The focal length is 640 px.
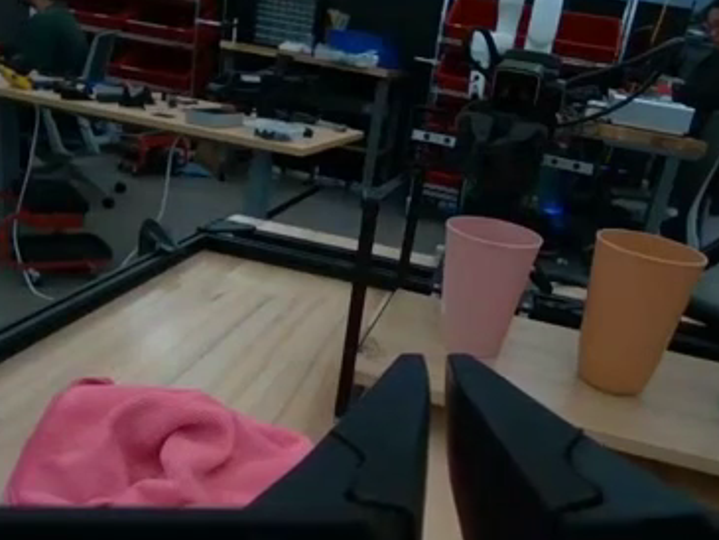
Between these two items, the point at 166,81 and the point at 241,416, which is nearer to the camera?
the point at 241,416

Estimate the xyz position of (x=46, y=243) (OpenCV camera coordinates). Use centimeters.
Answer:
(-127.1, -10.8, 264.0)

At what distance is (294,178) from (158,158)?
868mm

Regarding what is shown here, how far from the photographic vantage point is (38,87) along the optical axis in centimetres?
228.3

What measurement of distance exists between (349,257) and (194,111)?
5.302 feet

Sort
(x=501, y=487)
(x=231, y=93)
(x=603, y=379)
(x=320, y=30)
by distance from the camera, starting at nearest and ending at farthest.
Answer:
1. (x=501, y=487)
2. (x=603, y=379)
3. (x=231, y=93)
4. (x=320, y=30)

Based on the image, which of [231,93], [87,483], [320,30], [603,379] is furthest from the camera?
[320,30]

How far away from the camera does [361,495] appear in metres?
0.061

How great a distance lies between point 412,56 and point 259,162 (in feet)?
6.897

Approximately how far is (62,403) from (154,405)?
0.070m

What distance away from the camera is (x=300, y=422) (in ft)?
1.617

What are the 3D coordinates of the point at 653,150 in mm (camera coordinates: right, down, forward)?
(1042, -423, 2220)

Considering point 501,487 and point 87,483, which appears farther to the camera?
point 87,483

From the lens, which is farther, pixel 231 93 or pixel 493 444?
pixel 231 93

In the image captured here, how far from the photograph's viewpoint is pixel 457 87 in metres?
3.752

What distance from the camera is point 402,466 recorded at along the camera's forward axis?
67 millimetres

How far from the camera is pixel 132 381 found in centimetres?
51.5

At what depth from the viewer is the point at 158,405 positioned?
0.418 m

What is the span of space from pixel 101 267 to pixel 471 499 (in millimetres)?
2809

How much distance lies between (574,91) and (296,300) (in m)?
0.369

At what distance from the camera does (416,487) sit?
6.5cm

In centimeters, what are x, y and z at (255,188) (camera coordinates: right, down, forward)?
(-38.8, -30.5, 240.7)

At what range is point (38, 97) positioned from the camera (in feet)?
7.004
